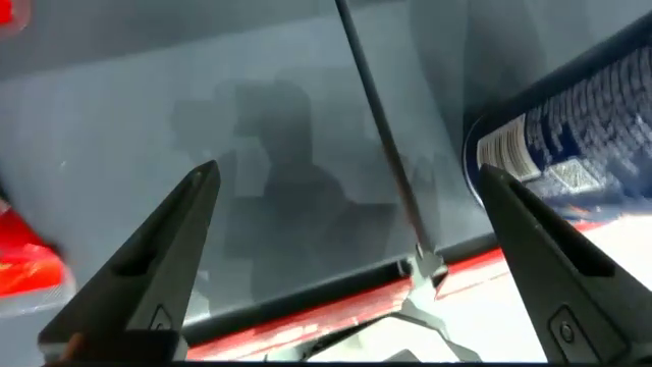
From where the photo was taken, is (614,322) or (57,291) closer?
(614,322)

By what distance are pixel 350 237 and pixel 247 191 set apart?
52mm

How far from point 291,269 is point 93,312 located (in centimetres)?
8.7

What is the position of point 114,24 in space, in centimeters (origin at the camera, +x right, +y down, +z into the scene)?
(-10.4, -8.3, 16.2)

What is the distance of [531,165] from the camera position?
0.12 meters

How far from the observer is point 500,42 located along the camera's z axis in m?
0.18

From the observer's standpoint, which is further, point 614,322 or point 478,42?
point 478,42

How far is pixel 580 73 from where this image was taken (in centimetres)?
10.6

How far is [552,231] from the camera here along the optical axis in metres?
0.09

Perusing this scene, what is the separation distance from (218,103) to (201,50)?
1.17 inches

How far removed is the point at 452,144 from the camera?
166 mm

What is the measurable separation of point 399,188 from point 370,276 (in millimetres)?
44

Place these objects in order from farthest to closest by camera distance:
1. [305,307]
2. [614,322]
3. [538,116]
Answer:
[305,307] > [538,116] > [614,322]

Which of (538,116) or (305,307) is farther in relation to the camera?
(305,307)

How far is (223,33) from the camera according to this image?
0.547 feet

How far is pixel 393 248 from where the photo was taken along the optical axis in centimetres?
15.4

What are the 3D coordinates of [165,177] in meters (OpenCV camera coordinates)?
(-0.073, -0.007, 0.151)

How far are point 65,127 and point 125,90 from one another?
0.102 ft

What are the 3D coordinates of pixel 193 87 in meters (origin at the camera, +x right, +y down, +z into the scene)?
(-0.064, -0.051, 0.160)

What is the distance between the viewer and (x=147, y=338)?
63mm

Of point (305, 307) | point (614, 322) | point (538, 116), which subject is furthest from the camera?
point (305, 307)

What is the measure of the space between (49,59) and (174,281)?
0.14 meters

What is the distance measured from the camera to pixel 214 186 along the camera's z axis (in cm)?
12.2
